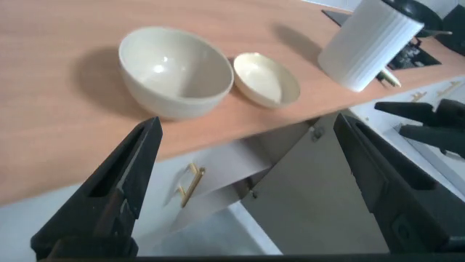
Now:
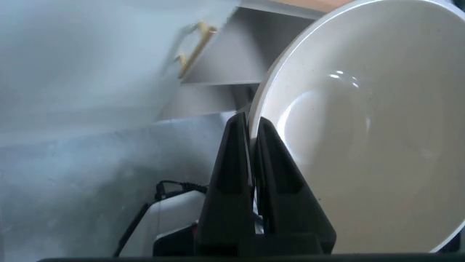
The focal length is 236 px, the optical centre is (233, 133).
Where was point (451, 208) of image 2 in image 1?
out of view
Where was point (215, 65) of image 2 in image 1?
[210, 171]
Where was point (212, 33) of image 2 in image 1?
[202, 170]
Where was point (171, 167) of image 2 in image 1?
out of view
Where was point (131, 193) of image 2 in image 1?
out of view
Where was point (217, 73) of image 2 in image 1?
[214, 178]
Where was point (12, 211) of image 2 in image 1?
out of view
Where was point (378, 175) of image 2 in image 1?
out of view
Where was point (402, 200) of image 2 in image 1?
out of view
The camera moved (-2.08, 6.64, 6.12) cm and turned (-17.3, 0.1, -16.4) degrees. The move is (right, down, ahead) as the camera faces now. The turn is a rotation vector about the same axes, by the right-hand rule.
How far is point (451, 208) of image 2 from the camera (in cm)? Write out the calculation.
In image 1: out of view, so can't triangulate
Depth by eye ≈ 14.1 cm
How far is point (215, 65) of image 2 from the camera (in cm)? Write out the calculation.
In image 1: (210, 171)
Lens distortion: small
Corrected for the turn = (210, 171) rotated by (17.3, -0.1, 16.4) degrees = (210, 92)
Parallax in y = 92 − 65 = 27 px
Pixels from centre = 92 − 133 = -41 px
Depth = (focal length × move down − pixels from centre × move ahead) / parallax = (236 × 6.64 − (-41) × 6.12) / 27 = (1567.04 − (-250.92)) / 27 = 1817.96 / 27 = 67.3 cm
